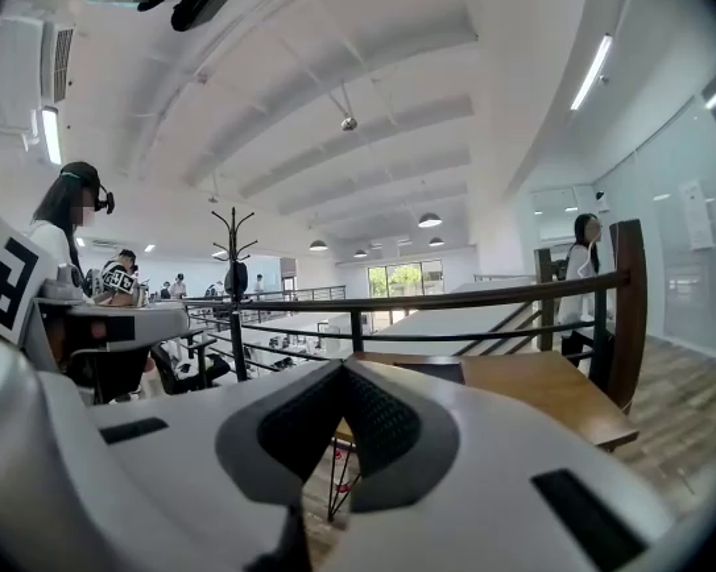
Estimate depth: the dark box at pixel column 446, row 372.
Somewhere near 68.7 cm.
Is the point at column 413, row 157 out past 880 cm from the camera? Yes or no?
no
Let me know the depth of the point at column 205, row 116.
It's about 202.4 cm away.
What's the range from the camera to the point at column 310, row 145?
About 350.8 cm from the camera.
